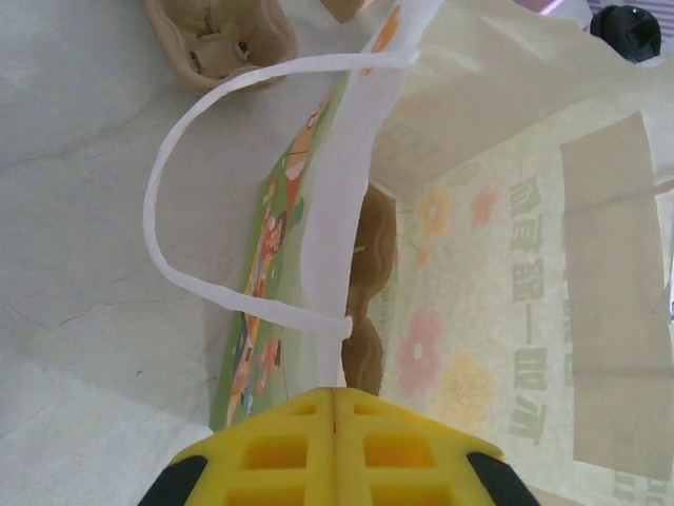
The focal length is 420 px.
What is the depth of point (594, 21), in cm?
43.3
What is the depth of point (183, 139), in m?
0.350
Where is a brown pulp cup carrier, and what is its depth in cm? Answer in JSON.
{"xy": [216, 41], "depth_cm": 36.2}
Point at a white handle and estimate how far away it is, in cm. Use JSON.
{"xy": [326, 327], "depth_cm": 10.0}
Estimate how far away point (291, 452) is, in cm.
7.1
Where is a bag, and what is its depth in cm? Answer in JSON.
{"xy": [524, 179], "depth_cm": 24.7}
